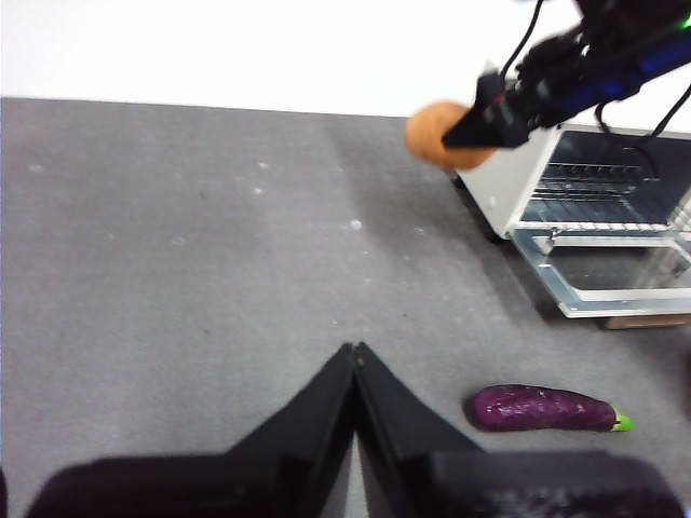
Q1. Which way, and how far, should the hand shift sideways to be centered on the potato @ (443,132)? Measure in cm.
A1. right by 8.7

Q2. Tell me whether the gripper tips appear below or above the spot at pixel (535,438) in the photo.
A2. above

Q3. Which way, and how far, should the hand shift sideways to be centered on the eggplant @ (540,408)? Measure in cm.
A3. right by 17.1

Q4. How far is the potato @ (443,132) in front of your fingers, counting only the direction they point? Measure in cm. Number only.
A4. 39.1

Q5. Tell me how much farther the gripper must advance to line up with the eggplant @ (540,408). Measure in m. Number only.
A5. 0.273

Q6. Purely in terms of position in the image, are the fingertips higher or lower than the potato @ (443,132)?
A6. lower

